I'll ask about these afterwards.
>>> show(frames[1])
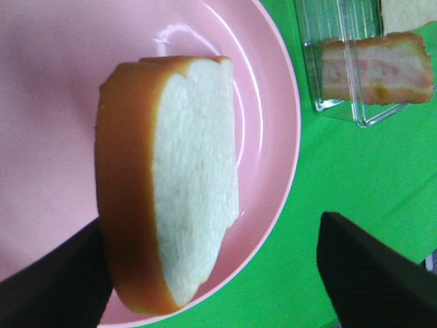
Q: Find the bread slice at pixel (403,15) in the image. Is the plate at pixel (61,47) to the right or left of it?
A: left
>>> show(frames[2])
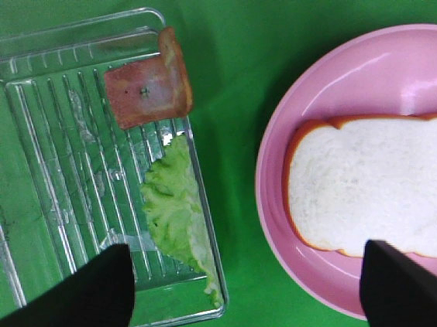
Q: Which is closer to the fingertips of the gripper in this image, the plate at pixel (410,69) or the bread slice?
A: the bread slice
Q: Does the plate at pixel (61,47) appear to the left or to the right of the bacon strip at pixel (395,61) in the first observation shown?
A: left
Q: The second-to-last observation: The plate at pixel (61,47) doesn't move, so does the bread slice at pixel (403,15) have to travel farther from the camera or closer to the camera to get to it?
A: closer
